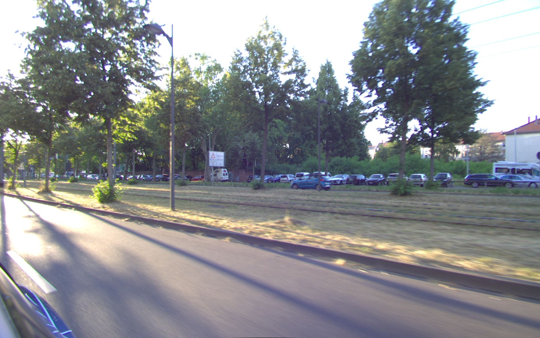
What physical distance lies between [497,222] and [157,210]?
10.4 metres

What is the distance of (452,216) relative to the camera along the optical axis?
8.45 meters

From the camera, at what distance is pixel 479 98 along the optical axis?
12919mm

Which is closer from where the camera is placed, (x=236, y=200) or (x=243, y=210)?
(x=243, y=210)

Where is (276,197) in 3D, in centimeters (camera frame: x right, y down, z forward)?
(60, 162, 1570)

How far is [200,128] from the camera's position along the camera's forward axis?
26.5m

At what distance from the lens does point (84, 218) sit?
942 cm

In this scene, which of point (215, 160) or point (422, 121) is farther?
point (215, 160)

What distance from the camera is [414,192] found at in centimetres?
1475

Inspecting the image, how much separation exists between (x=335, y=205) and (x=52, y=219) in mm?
10311

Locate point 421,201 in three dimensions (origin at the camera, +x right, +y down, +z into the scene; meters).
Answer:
(7.25, 1.52, 13.10)

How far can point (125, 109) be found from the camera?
13.7 meters

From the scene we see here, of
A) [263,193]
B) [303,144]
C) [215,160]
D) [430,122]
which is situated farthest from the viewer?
[303,144]

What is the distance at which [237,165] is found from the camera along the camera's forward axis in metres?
62.3

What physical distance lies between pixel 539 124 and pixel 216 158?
8606cm

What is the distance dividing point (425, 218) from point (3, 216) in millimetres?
14581

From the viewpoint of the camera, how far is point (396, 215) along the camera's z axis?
8646mm

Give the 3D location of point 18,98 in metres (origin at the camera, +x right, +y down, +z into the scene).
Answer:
(-16.67, -4.57, 18.90)

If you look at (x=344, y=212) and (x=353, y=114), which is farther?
(x=353, y=114)

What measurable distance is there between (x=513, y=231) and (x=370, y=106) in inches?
427

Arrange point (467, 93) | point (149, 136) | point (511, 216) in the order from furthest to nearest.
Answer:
point (149, 136), point (467, 93), point (511, 216)

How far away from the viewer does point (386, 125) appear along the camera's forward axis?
26.5 metres

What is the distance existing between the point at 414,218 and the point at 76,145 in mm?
49542
